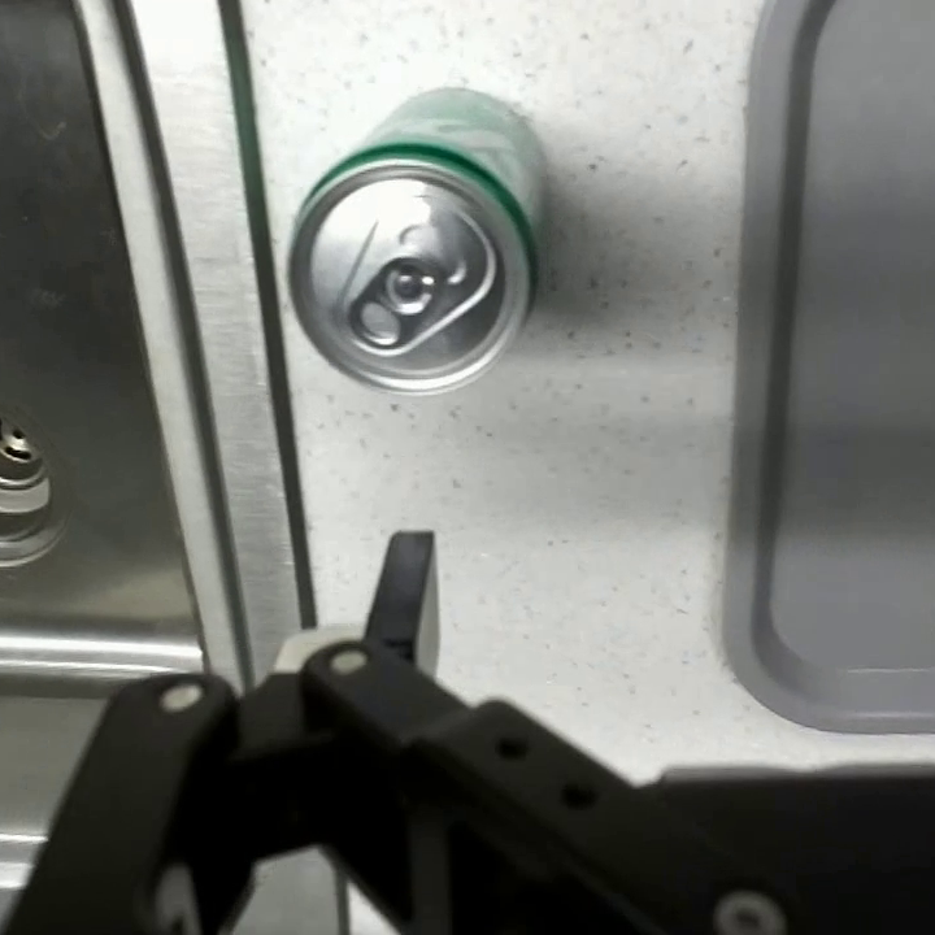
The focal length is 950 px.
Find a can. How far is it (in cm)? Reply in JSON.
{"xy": [416, 248], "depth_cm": 20.2}
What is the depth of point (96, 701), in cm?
53.4
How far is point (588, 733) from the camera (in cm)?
40.6
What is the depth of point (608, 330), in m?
0.319
